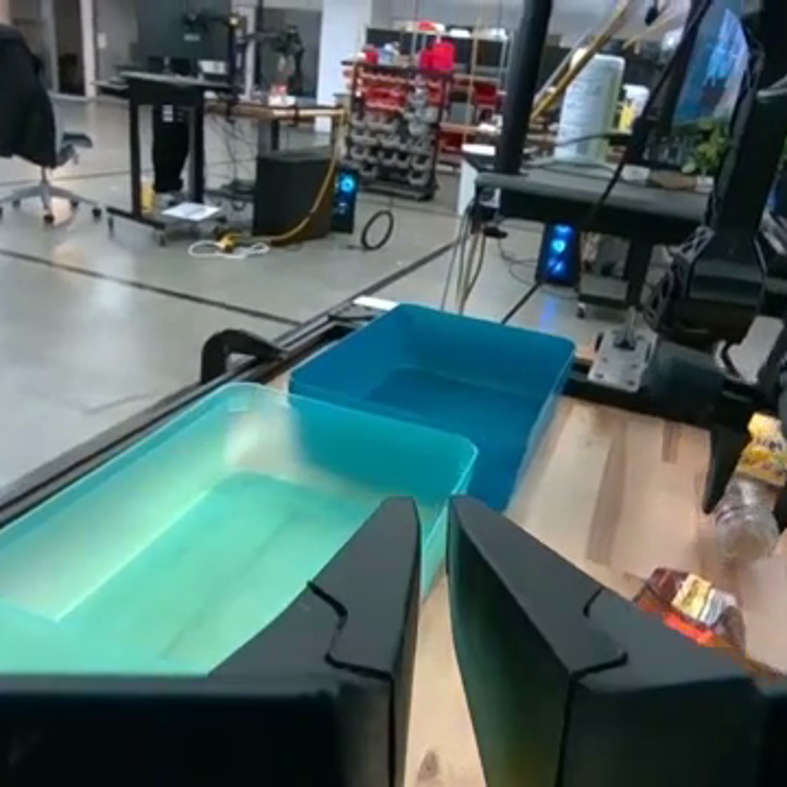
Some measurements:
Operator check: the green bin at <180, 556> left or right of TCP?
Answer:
left
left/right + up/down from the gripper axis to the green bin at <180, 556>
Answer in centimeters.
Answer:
12.8 cm left; 18.1 cm down
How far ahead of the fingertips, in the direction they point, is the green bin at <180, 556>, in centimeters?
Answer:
27.6 cm
